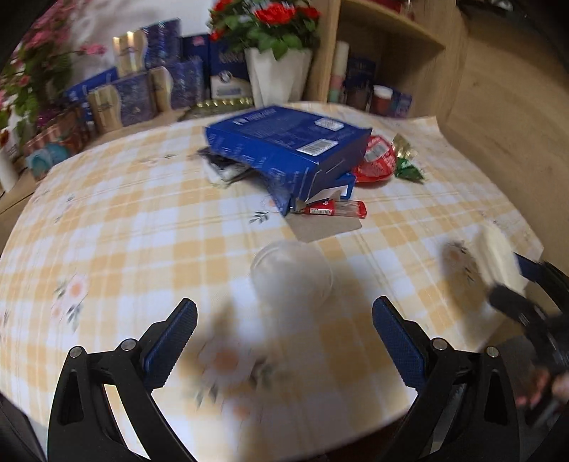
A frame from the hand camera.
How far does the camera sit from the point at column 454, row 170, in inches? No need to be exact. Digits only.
15
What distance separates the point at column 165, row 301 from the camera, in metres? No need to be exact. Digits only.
0.15
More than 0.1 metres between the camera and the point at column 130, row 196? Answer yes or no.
yes
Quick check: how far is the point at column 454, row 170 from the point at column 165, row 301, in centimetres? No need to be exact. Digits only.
58
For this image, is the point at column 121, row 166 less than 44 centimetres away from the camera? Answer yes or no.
yes
